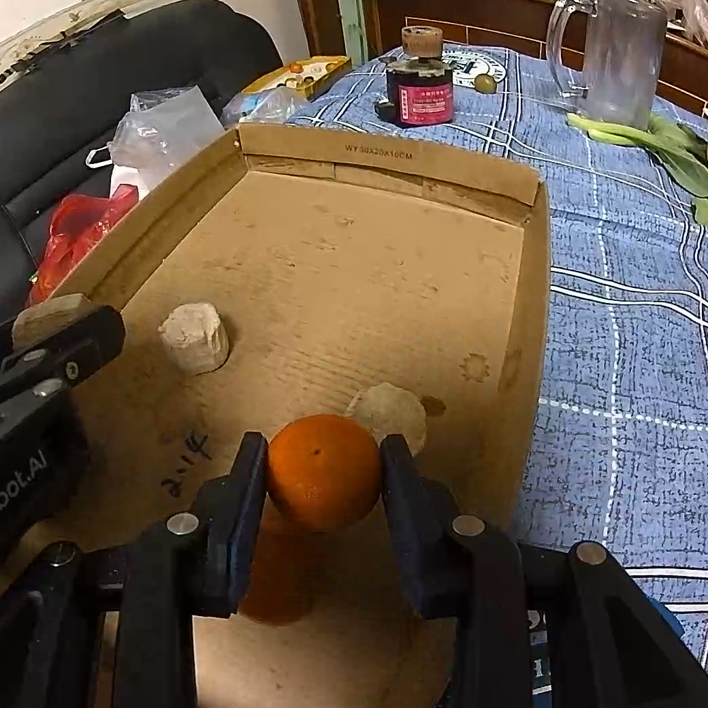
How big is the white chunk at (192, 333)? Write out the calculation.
Physical size ≈ 3.1 cm
Endpoints: (180, 306), (208, 371)
Size in the image = √((208 - 180)² + (371 - 306)²) = 71 px
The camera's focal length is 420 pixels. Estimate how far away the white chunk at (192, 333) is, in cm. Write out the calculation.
Depth = focal length × physical size / size in the image = 420 × 3.1 / 71 = 18.3 cm
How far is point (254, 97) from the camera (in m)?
0.834
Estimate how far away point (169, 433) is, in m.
0.163
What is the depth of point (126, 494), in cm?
14.8
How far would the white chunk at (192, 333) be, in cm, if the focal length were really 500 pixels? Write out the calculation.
Depth = focal length × physical size / size in the image = 500 × 3.1 / 71 = 21.8 cm
